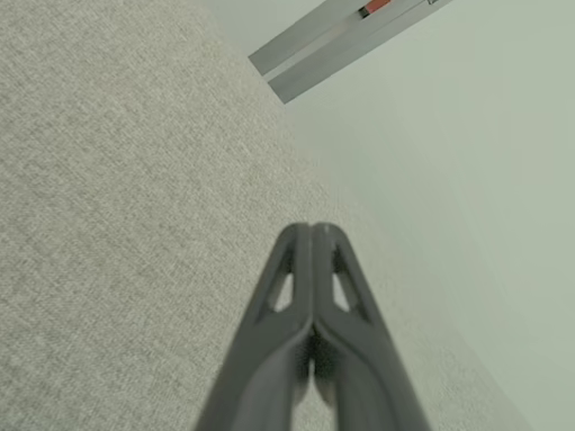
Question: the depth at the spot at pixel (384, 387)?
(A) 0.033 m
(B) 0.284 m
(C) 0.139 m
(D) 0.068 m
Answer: (D)

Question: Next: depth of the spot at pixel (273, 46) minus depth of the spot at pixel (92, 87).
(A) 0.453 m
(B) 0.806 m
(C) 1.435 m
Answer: (A)

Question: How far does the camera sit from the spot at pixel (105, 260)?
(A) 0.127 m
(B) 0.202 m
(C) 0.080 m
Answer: (B)

